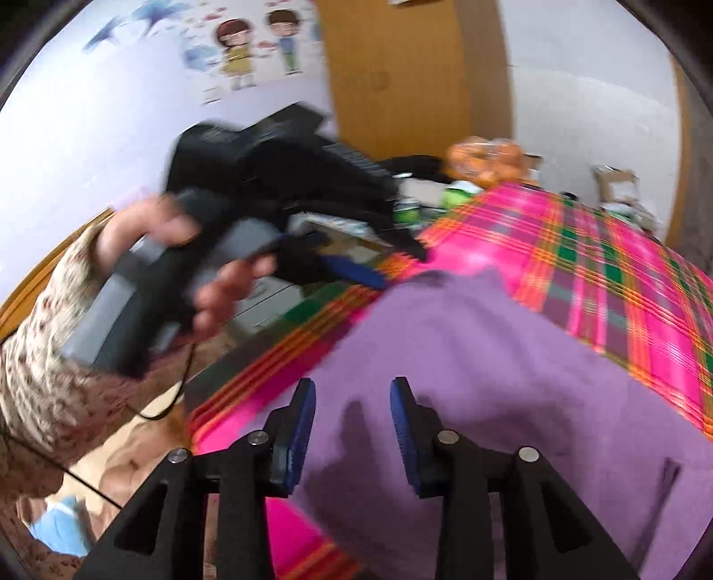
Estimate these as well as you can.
Input: Could you estimate how far the spot at pixel (400, 91) is from the camera? (Unit: centimetres) Use a full sentence.
Output: The spot at pixel (400, 91) is at a depth of 87 cm.
Input: Could you estimate how far the spot at pixel (161, 160) is from the camera? (Unit: centimetres) Use a full sentence.
Output: The spot at pixel (161, 160) is at a depth of 85 cm.
Input: Could you estimate how far the spot at pixel (350, 296) is from the camera? (Unit: centimetres) Use a full sentence.
Output: The spot at pixel (350, 296) is at a depth of 27 cm.
Input: Could you estimate how far the spot at pixel (358, 433) is from the camera? (Unit: centimetres) Use a full sentence.
Output: The spot at pixel (358, 433) is at a depth of 15 cm.
Input: Could you estimate how far the spot at pixel (468, 90) is from the camera? (Unit: centimetres) Use a full sentence.
Output: The spot at pixel (468, 90) is at a depth of 69 cm.
